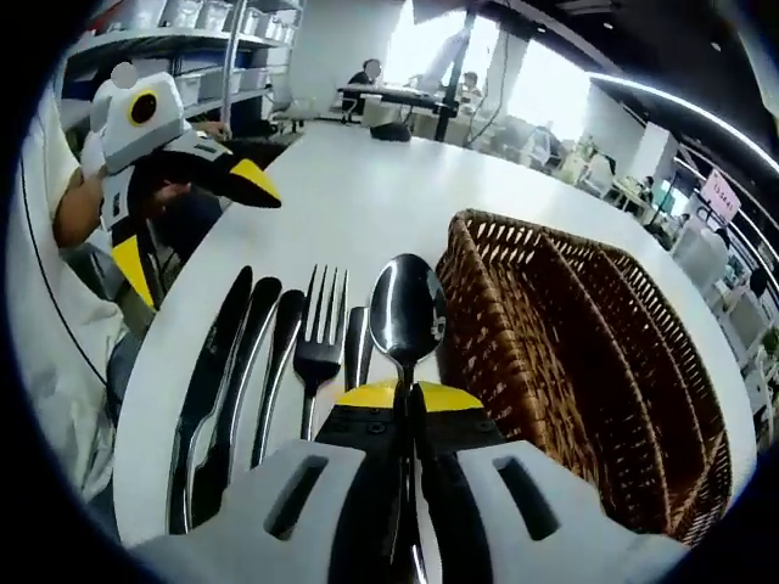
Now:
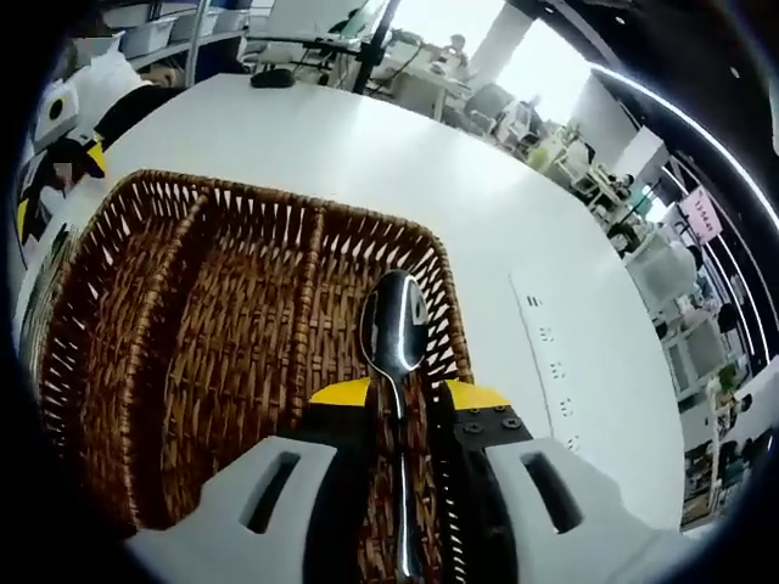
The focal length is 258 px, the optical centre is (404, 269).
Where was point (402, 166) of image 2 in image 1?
[551, 213]
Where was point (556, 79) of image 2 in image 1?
[563, 97]
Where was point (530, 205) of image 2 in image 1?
[614, 229]
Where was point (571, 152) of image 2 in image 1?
[593, 167]
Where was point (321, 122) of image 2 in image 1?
[476, 177]
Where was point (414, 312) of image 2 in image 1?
moved
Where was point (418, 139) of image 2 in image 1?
[535, 188]
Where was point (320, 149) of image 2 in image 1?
[503, 202]
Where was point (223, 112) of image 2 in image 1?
[383, 161]
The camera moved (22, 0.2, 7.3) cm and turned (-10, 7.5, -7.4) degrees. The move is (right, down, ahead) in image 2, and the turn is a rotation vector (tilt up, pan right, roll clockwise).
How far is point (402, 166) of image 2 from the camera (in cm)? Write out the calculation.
Match in image 1: (551, 213)
Lens distortion: too large to triangulate
Depth: about 32.3 cm
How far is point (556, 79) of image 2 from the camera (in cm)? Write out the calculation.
Match in image 1: (563, 97)
Lens distortion: too large to triangulate
Depth: about 281.8 cm
